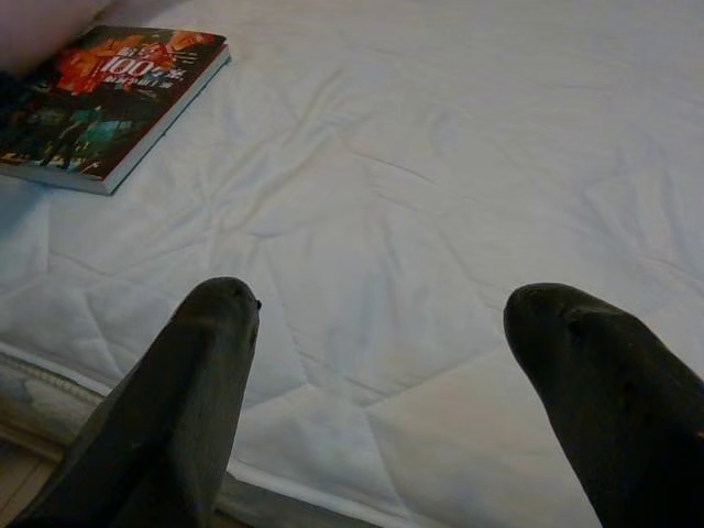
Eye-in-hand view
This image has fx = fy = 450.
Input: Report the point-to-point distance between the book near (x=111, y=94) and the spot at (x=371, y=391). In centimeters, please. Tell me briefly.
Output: 32.6cm
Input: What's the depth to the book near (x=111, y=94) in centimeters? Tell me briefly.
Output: About 37.2cm from the camera.
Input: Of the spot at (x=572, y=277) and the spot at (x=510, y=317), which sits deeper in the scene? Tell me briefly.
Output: The spot at (x=572, y=277), I'd say.
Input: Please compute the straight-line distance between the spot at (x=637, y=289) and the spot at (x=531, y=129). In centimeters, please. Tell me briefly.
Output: roughly 16.1cm
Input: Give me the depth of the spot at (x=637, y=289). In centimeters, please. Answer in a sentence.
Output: It's 26.9cm away.
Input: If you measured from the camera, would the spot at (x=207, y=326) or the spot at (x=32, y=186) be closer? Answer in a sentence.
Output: The spot at (x=207, y=326) is in front.
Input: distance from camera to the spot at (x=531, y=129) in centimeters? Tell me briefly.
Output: About 36.4cm.
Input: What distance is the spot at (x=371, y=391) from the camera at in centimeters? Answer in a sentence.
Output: The spot at (x=371, y=391) sits about 24.7cm away.
